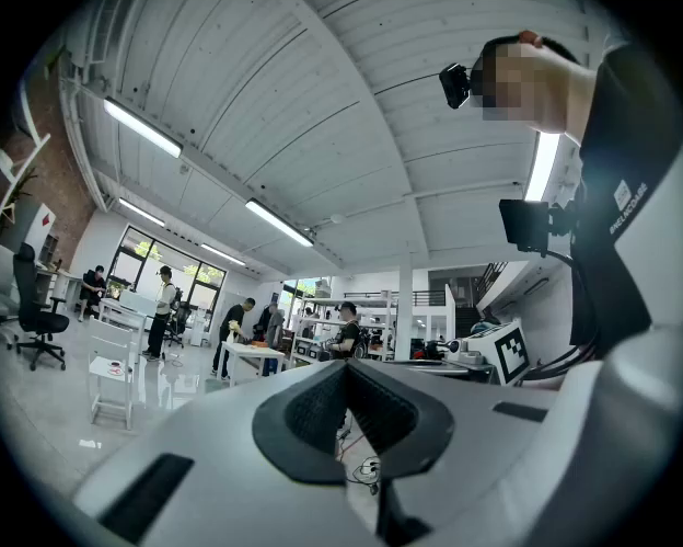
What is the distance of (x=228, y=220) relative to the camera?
2779 millimetres

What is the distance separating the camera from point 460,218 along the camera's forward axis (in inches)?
78.62

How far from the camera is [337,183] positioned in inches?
73.26

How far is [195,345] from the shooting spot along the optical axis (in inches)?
135.71

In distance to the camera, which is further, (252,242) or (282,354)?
(252,242)

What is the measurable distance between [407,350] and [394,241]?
1.868 meters

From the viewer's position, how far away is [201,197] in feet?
7.161

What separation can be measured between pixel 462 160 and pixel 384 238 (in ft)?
5.584

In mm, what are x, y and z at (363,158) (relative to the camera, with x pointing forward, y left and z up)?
(1495, -230, 1183)

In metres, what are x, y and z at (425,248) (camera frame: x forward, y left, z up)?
(2.457, -1.333, 0.404)

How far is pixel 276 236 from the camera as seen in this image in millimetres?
3149

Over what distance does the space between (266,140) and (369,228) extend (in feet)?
6.106

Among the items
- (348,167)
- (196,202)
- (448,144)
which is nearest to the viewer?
(448,144)

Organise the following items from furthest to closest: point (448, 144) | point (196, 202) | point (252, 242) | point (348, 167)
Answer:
point (252, 242) > point (196, 202) > point (348, 167) > point (448, 144)

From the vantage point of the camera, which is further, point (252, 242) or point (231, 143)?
point (252, 242)

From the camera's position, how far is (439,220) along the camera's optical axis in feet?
7.029

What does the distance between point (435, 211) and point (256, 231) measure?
3.146 metres

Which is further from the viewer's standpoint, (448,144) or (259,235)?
(259,235)

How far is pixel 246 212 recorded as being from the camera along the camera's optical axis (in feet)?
8.228

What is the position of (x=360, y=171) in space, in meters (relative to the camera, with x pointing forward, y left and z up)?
(1.653, -0.211, 1.125)

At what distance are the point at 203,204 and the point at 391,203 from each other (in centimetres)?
316.2

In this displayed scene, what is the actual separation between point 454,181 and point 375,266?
2187 mm

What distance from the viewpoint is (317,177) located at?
179.4 centimetres
